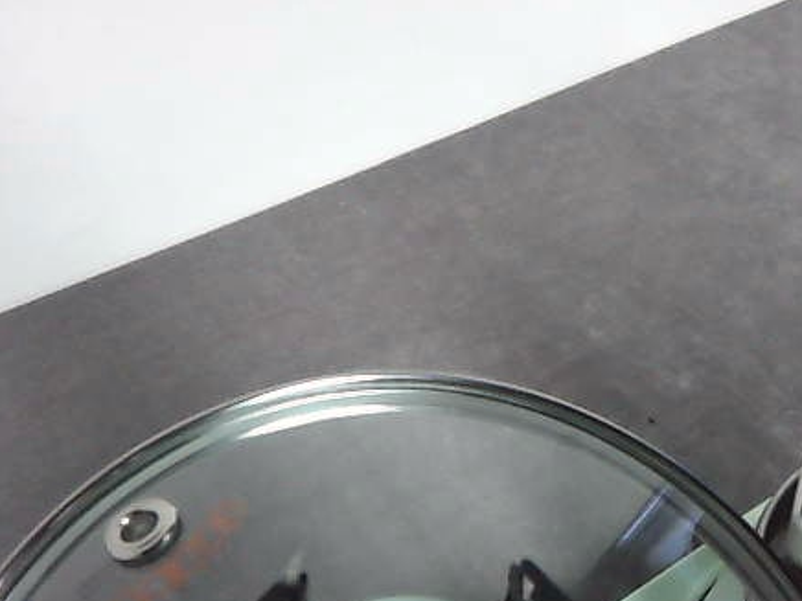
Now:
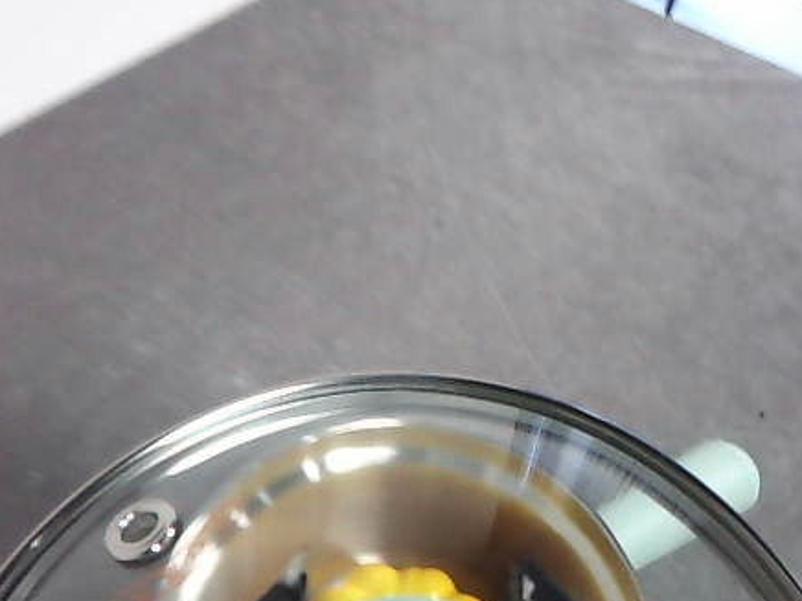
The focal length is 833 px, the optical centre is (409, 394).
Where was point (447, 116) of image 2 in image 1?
out of view
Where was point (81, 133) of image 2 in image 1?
[545, 137]
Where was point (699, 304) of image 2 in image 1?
out of view
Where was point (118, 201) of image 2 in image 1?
[576, 201]
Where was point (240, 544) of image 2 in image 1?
moved
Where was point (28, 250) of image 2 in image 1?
[499, 231]
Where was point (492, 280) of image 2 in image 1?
out of view
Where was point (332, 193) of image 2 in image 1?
[774, 225]
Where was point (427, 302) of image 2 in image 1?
out of view
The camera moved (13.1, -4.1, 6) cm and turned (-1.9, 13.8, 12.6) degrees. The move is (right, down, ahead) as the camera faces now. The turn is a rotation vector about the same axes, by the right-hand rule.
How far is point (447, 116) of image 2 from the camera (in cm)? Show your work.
Match in image 1: out of view, so can't triangulate
Estimated depth: about 64.3 cm
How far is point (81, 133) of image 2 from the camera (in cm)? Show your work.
Match in image 1: (545, 137)
Lens distortion: small
With the camera's turn undone = (545, 137) rotated by (1.9, -13.8, -12.6) degrees = (282, 105)
Disparity in x = 282 - 81 = 201 px
Pixels from centre = 282 - 409 = -127 px
Depth = (focal length * move right - pixels from centre * move ahead) / disparity = (833 * 13.1 - (-127) * 6) / 201 = (10912.3 - (-762)) / 201 = 11674.3 / 201 = 58.1 cm
